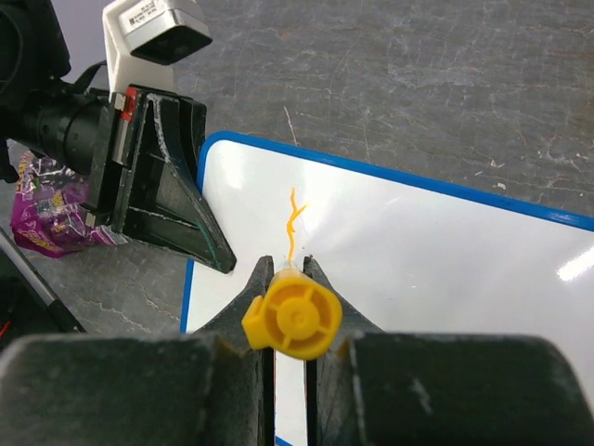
what depth is point (415,60) at -> 43 cm
Depth estimate for point (573,117), please. -> 35 cm
If I'm looking through this camera, how far away is point (298,78)? -> 46 cm
Depth comparison between point (198,136) and point (240,324): which is farther? -> Point (198,136)
point (489,216) or point (104,378) nearer to camera -> Point (104,378)
Find the real distance, not the image one, between point (573,117) and point (489,216). -> 26 cm
